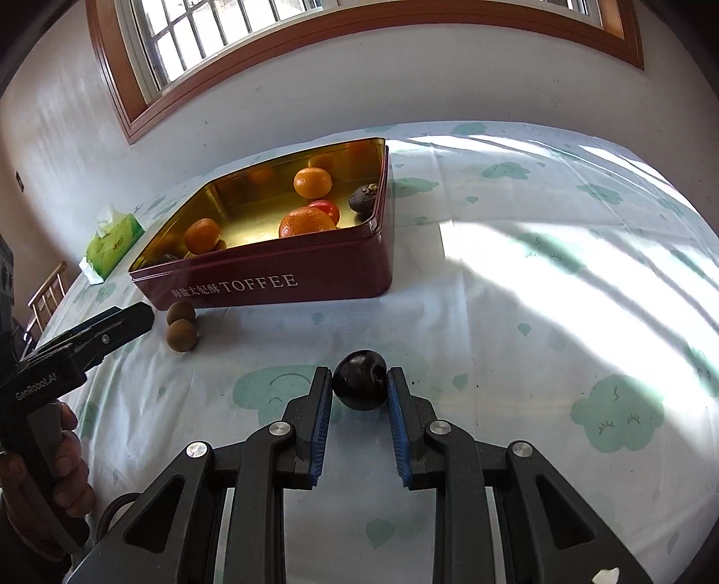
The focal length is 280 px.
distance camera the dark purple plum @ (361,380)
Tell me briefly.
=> 11.0 centimeters from the camera.
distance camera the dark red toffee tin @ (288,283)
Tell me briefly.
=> 16.9 centimeters from the camera.
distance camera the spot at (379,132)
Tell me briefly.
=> 40.8 centimeters from the camera.
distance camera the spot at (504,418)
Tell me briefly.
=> 10.4 centimeters from the camera.
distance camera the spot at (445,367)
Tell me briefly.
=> 12.9 centimeters from the camera.
